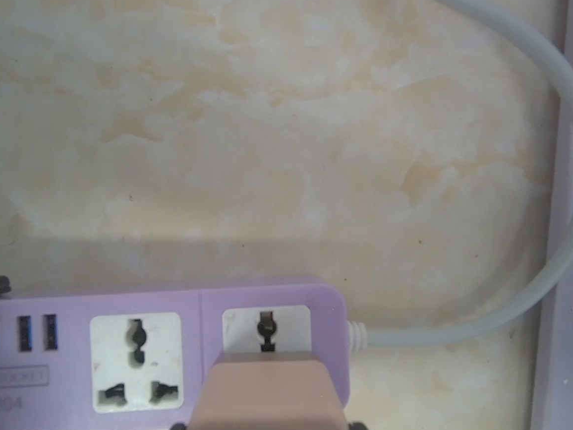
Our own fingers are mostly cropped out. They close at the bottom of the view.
### How far away along the pointing direction is the end socket at column 266, row 328 from the gripper fingertips, in centimetres? Reply in plain English.
Measured along the approach axis, the fingertips are short of the end socket at column 266, row 328 by 2.9 cm.

### Which direction and how far sideways to align the fingertips with the plug at column 265, row 400, in centimetres? Reply in plain English.
Measured sideways from the fingers, the position of the plug at column 265, row 400 is 0.1 cm left.

### Tell me how to nudge the arm so it's aiming right at the end socket at column 266, row 328. Report lengths in centimetres. Reply in plain English.
For a straight-on approach to the end socket at column 266, row 328, shift the end effector 0.1 cm left and 0.4 cm up.

